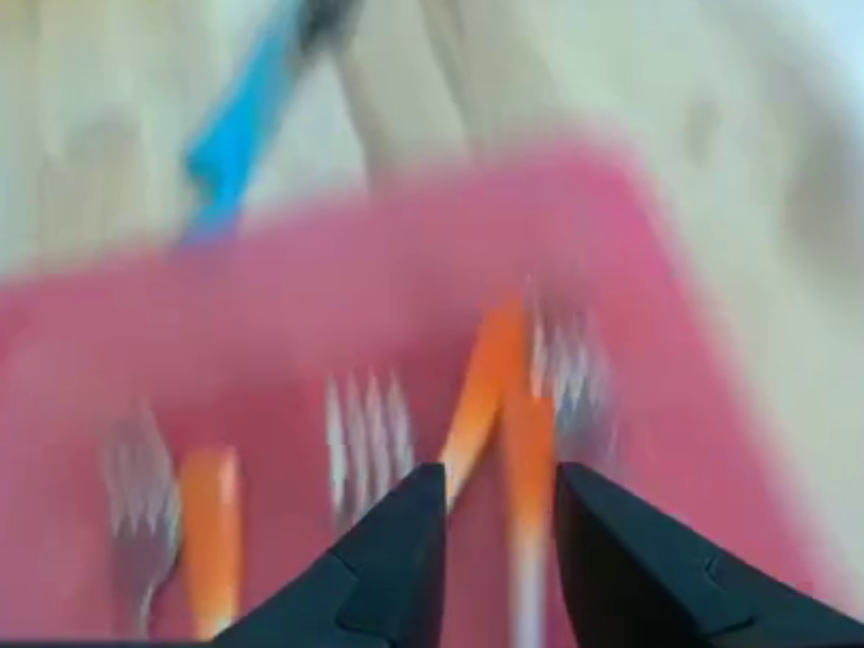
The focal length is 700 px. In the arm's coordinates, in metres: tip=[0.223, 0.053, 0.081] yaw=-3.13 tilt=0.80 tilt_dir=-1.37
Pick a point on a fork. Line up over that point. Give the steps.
Fork: pixel (137, 463)
Going straight down, the gripper lands at: (553, 585)
Error right in the image ≈ -0.133 m
Error up in the image ≈ 0.041 m
Image right, in the arm's axes = (cos(yaw), sin(yaw)) = (cos(-3.13), sin(-3.13)) = (-1.000, -0.012)
Image up, in the arm's axes = (-sin(yaw), cos(yaw)) = (0.012, -1.000)
Move = error right × image right + error up × image up = -0.133 × (-1.000, -0.012) + 0.041 × (0.012, -1.000) = (0.133, -0.039) m
Target = tip + move = (0.223, 0.053) + (0.133, -0.039) = (0.356, 0.014) m
Length of the move = √(0.133² + (-0.039)²) = 0.139 m
Lined up before moving (within 0.02 m)? 0.139 ≥ 0.02, so no
